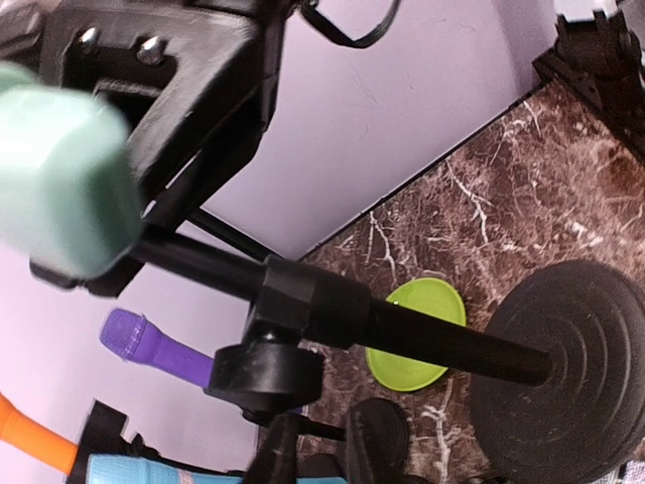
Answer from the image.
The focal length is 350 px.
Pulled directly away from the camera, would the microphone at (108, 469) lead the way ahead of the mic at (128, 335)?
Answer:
no
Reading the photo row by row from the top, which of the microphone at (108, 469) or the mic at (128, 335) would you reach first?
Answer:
the mic
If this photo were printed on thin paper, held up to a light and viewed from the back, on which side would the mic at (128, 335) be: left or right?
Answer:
right
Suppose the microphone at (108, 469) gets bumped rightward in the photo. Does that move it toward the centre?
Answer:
yes
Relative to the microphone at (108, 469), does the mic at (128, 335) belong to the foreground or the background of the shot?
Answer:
the background
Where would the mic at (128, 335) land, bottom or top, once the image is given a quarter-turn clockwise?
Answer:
top
